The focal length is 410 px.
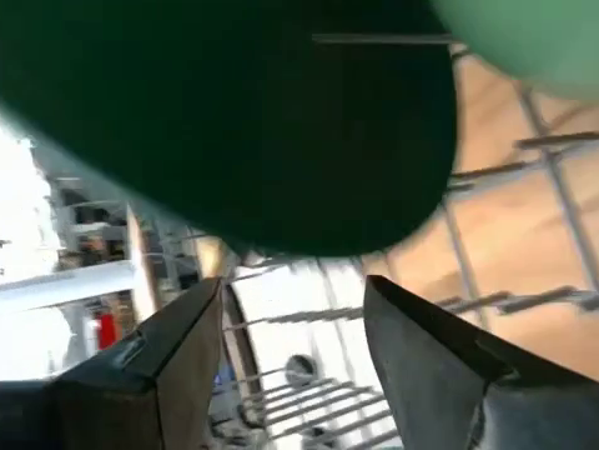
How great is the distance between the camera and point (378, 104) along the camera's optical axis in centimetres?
17.9

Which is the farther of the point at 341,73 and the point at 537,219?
the point at 537,219

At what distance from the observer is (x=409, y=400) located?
0.086 meters

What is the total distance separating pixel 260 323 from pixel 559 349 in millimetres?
541

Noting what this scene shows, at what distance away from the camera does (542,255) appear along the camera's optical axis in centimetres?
25.5

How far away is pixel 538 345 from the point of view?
266 millimetres

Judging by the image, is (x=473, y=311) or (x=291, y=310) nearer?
(x=473, y=311)

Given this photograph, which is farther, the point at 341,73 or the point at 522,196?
the point at 522,196

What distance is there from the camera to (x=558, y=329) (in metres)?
0.253

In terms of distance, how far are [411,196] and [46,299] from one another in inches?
89.06

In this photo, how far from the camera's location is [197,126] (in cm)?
13.5

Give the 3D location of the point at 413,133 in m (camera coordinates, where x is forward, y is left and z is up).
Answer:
(0.182, -0.049, 0.040)

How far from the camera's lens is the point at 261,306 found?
715 mm

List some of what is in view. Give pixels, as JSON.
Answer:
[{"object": "dark green bowl", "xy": [236, 113]}]

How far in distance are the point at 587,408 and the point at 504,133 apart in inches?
9.74

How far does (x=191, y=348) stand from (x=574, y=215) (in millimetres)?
239

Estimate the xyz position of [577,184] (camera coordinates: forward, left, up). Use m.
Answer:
(0.230, -0.148, 0.022)

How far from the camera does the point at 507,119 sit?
0.848 ft
